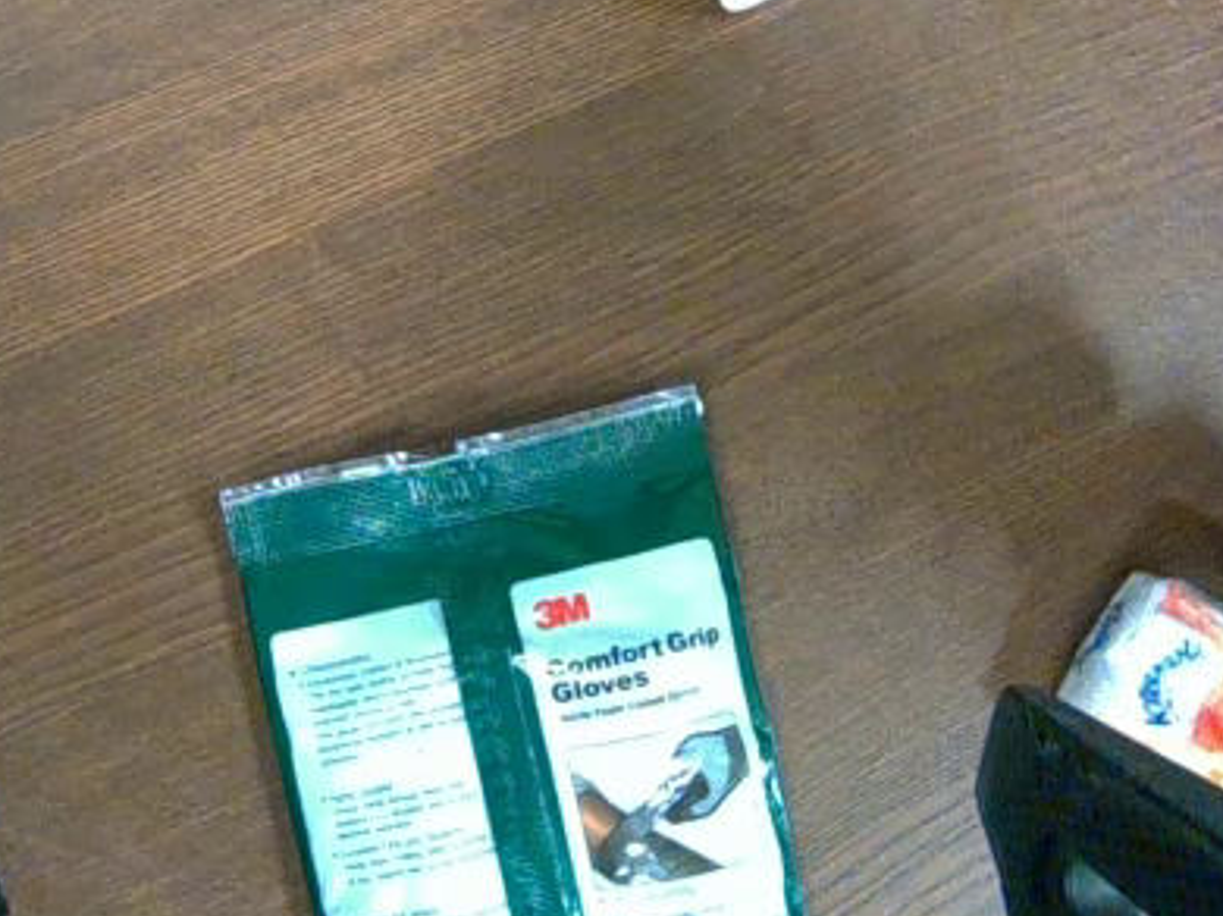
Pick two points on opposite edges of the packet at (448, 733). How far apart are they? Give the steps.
Physical size ~ 13.5 cm
Edge pixels: (284, 770), (749, 668)
Apparent size = sqrt((749 - 284)**2 + (770 - 668)**2) = 476 px
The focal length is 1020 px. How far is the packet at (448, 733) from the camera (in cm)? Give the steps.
Depth = focal length * physical size / apparent size = 1020 * 13.5 / 476 = 28.9 cm
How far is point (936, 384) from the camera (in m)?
0.31
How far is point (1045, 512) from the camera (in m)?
0.31
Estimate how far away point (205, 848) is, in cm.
29.5
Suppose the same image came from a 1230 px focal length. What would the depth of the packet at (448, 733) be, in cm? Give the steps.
Depth = focal length * physical size / apparent size = 1230 * 13.5 / 476 = 34.9 cm
